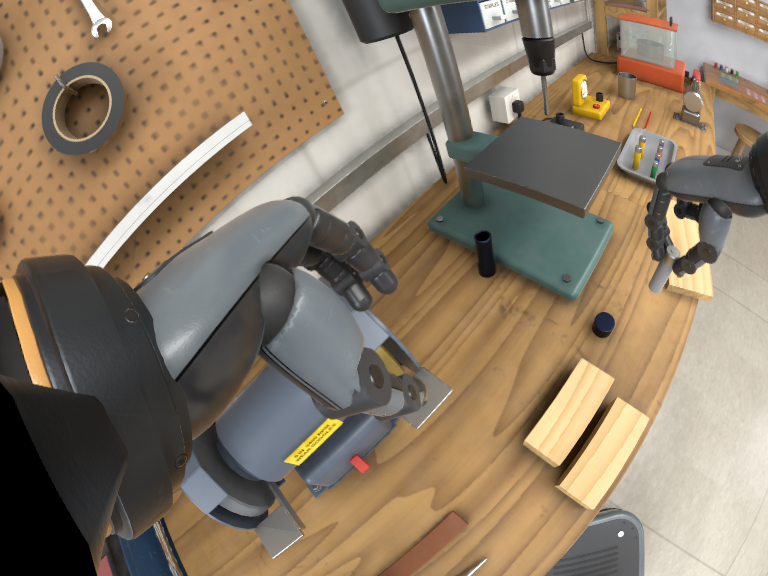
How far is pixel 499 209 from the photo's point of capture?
0.59 meters

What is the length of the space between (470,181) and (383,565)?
0.66 m

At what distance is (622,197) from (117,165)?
3.019ft

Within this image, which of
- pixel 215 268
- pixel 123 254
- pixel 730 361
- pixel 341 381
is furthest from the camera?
pixel 730 361

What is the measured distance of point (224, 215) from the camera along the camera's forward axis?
18.98 inches

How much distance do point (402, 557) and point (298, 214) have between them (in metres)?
0.45

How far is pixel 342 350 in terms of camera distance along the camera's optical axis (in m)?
0.09

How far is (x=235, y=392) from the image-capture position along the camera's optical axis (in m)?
0.07

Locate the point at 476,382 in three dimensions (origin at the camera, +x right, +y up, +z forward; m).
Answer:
(0.139, -0.142, 0.449)

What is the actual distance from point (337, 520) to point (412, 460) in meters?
0.15

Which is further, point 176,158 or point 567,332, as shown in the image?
point 567,332

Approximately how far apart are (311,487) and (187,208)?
47.6 centimetres

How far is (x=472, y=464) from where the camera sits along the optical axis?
379mm

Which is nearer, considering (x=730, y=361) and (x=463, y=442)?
(x=463, y=442)

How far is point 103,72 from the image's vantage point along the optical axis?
203mm

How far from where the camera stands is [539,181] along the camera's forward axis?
0.37 m

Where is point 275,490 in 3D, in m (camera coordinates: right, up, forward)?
(-0.138, -0.257, 0.330)

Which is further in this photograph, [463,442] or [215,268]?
[463,442]

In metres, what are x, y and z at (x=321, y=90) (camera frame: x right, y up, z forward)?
(-0.107, 0.338, 0.464)

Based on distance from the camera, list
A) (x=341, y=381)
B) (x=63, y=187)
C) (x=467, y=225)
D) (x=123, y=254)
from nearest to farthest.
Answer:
1. (x=341, y=381)
2. (x=63, y=187)
3. (x=123, y=254)
4. (x=467, y=225)

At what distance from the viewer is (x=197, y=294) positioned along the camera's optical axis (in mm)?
61

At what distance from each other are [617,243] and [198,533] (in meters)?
0.99

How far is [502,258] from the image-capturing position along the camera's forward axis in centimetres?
53.1
